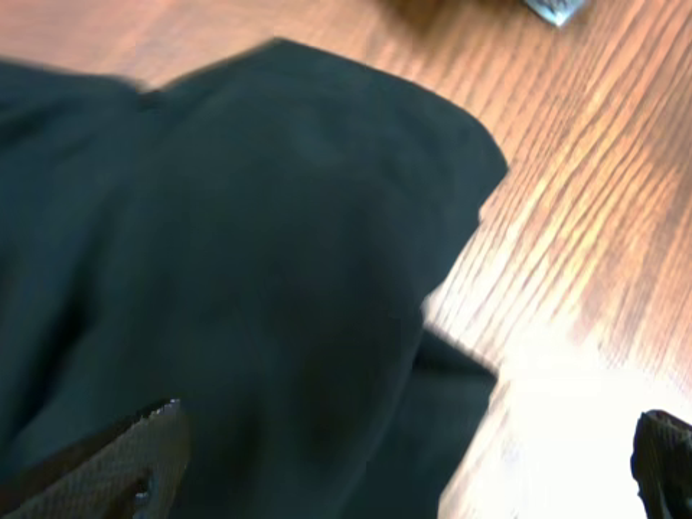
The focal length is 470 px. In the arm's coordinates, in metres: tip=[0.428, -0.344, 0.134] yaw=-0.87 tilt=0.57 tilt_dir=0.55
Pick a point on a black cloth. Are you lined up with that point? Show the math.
Black cloth: at (139, 180)
Going straight down, the gripper lands at: (384, 356)
Error right in the image ≈ -0.117 m
Error up in the image ≈ 0.083 m
Image right, in the arm's axes = (cos(yaw), sin(yaw)) = (cos(-0.87), sin(-0.87)) = (0.645, -0.764)
Image up, in the arm's axes = (-sin(yaw), cos(yaw)) = (0.764, 0.645)
Move = error right · image right + error up · image up = -0.117 · (0.645, -0.764) + 0.083 · (0.764, 0.645) = (-0.012, 0.143) m
Goal = tip + move = (0.428, -0.344) + (-0.012, 0.143) = (0.416, -0.201) m
Length of the move = √((-0.012)² + 0.143²) = 0.144 m
Lined up (within 0.02 m)? 0.144 ≥ 0.02, so no
